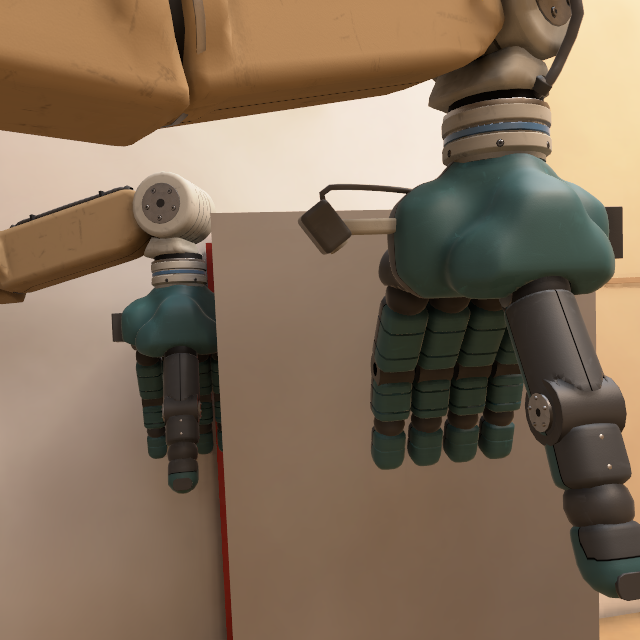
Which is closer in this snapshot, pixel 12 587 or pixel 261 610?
pixel 261 610

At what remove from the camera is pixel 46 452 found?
31.15 inches

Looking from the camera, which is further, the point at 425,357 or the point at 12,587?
the point at 12,587

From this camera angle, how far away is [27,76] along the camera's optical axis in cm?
15.0

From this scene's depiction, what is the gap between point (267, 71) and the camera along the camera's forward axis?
7.79 inches

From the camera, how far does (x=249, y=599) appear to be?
1.661ft

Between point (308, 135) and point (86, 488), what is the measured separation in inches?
23.36

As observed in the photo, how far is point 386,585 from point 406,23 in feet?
1.540

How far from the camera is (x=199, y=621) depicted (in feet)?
2.764

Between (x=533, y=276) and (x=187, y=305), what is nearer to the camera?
(x=533, y=276)

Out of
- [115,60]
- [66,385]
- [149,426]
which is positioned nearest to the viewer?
[115,60]

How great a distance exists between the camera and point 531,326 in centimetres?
27.4

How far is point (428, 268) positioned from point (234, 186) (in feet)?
1.863

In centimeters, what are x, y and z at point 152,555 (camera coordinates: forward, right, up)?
(82.5, -24.1, -33.9)

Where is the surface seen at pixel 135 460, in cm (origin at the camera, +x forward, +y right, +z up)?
(81.3, -26.2, -20.0)

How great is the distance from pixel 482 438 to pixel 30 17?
0.386 metres

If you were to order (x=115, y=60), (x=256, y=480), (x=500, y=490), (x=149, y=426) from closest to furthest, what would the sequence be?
(x=115, y=60) < (x=256, y=480) < (x=500, y=490) < (x=149, y=426)

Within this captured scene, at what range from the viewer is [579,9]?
28.8 centimetres

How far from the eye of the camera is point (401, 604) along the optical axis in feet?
1.746

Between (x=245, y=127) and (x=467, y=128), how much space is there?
1.854 ft

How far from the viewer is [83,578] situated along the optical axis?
809mm

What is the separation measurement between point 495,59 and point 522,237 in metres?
0.101

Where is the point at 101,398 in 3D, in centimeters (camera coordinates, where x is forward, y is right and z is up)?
(80.0, -30.5, -11.0)
